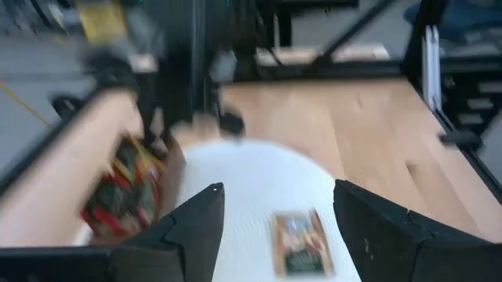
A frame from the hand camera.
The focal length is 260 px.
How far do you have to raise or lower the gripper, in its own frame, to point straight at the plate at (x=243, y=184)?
132 mm down
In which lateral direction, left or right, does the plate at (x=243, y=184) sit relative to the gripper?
left
